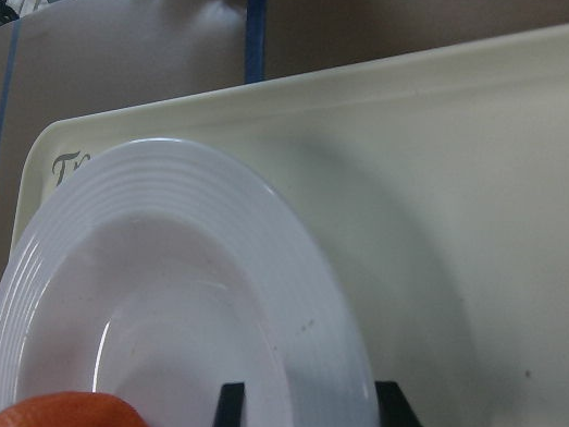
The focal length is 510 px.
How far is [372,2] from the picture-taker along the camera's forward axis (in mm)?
201

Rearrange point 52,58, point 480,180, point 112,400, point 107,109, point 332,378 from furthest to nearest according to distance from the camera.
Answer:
point 52,58
point 107,109
point 112,400
point 480,180
point 332,378

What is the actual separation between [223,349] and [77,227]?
0.085m

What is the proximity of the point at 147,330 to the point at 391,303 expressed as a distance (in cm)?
11.5

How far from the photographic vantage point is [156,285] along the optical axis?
0.736 ft

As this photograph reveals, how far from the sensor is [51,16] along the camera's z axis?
0.354 meters

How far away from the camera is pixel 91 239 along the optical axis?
0.718 feet

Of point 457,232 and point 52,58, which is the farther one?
point 52,58

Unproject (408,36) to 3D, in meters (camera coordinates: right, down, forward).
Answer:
(0.045, -0.065, 0.189)

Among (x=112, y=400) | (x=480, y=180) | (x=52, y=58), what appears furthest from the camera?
(x=52, y=58)

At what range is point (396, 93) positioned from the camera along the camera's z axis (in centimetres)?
18.5

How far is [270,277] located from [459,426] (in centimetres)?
7.4

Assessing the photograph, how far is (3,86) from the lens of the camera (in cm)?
38.1

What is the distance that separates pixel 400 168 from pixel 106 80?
0.201m

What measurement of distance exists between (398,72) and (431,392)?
0.110 m

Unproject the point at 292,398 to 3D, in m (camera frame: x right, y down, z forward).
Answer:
(0.002, 0.055, 0.149)

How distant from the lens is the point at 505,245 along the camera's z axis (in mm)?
156

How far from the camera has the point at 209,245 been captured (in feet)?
0.606

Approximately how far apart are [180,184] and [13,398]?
13.7cm

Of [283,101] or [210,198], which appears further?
[283,101]

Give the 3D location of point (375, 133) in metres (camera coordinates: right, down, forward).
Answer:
(0.034, -0.029, 0.188)

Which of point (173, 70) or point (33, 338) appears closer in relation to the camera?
point (33, 338)

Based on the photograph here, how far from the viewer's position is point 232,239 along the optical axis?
0.562 ft
